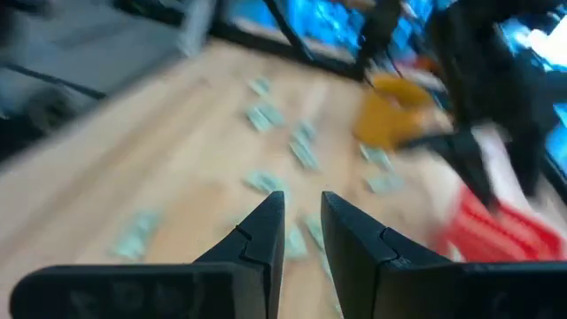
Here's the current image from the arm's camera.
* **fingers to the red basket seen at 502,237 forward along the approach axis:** 0.197 metres
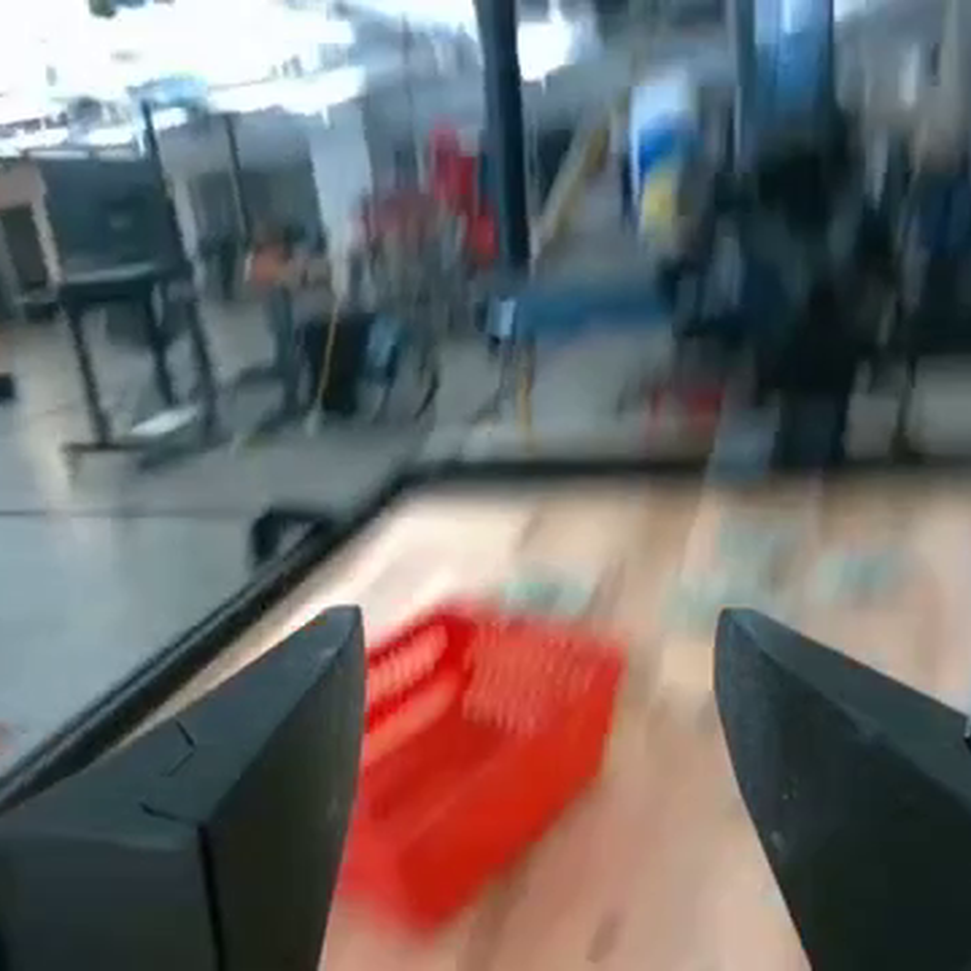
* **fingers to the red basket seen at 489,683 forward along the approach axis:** 0.219 metres
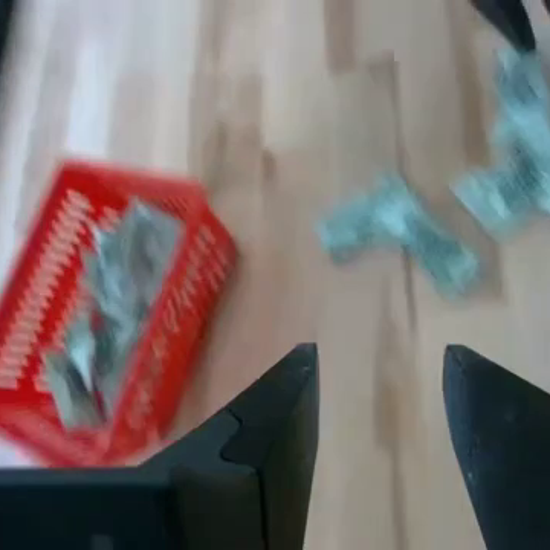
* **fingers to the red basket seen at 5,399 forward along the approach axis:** 0.141 metres
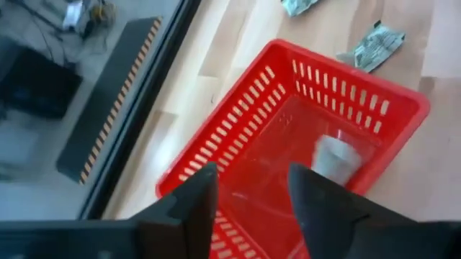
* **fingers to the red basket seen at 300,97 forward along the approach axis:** 0.111 metres
